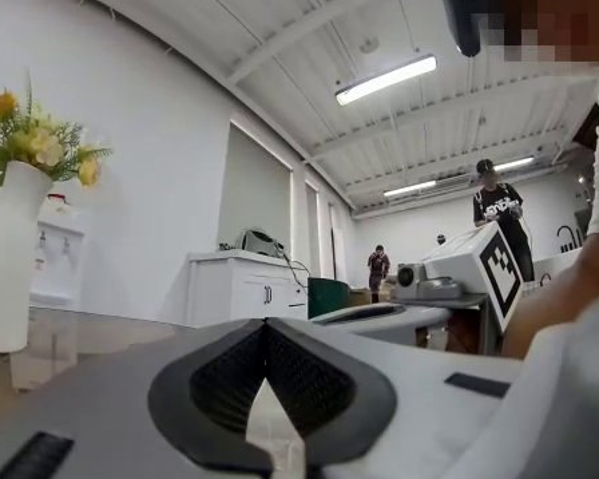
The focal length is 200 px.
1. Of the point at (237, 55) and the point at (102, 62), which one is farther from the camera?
the point at (237, 55)
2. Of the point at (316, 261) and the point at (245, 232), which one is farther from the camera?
the point at (316, 261)
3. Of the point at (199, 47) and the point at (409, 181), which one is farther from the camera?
the point at (409, 181)
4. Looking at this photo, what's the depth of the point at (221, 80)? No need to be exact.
about 1.7 metres
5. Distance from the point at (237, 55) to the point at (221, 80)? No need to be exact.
about 0.4 metres
